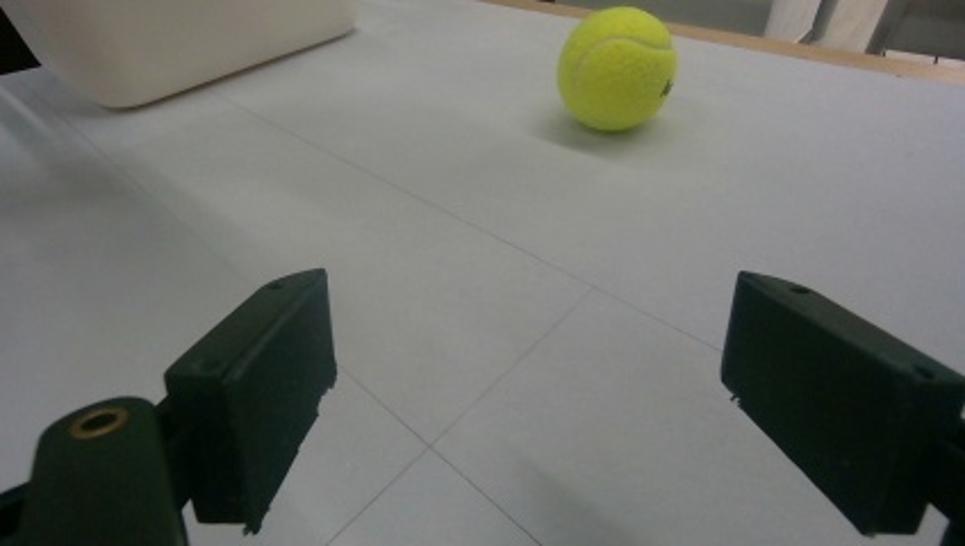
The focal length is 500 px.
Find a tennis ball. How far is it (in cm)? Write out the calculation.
Position in the image: (617, 58)
Endpoints: (558, 69), (674, 69)
Size in pixels = 674 − 558 = 116 px
True size ≈ 6.1 cm
Depth = focal length × true size ÷ size in pixels = 500 × 6.1 ÷ 116 = 26.3 cm
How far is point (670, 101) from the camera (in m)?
0.326
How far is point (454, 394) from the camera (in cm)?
16.9
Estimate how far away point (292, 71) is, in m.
0.404
